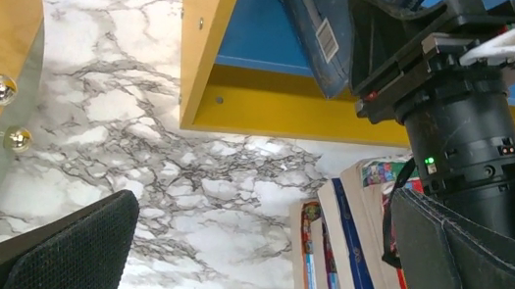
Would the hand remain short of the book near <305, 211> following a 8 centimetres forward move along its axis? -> Yep.
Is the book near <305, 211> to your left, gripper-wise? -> Nope.
